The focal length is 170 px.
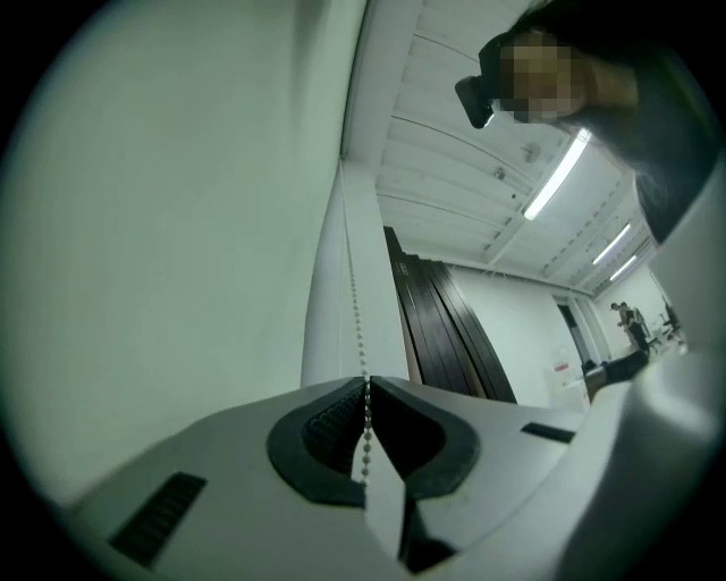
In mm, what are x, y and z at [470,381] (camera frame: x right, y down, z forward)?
(344, 295, 473)

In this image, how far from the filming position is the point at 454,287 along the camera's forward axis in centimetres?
71.3

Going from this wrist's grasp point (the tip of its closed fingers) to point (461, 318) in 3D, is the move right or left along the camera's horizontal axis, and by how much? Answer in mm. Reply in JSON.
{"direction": "right", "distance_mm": 368}

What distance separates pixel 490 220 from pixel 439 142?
3.958ft

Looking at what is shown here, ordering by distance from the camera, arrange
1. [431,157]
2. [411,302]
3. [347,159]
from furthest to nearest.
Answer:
[431,157], [347,159], [411,302]

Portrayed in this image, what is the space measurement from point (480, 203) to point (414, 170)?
35.28 inches

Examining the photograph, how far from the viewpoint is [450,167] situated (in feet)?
4.26

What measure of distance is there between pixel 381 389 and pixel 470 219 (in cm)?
230.7

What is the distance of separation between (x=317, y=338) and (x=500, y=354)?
2091 millimetres

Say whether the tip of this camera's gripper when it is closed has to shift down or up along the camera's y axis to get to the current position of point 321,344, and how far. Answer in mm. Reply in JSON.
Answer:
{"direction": "down", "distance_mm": 42}

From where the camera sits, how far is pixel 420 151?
3.938ft

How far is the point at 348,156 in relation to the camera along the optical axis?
3.317 ft

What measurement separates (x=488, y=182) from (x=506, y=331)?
1750mm

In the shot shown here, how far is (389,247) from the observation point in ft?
1.91

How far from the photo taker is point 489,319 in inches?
71.13

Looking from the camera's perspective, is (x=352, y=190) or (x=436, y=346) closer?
(x=436, y=346)

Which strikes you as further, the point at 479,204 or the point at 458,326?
the point at 479,204

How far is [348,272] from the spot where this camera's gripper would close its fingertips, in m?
0.32

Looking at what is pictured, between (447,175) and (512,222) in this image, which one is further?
(512,222)

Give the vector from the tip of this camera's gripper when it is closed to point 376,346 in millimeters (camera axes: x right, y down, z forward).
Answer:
(12, 51, 208)

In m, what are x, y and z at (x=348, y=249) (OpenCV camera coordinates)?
(-0.045, -0.117, 0.453)

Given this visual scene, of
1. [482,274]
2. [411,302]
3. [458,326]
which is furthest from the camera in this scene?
[482,274]

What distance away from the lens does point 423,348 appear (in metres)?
0.39

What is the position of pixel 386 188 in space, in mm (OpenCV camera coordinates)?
(203, -1004, 1505)

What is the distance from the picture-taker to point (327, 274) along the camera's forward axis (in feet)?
1.30

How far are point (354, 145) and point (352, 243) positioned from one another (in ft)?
3.27

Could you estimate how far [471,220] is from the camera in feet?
5.90
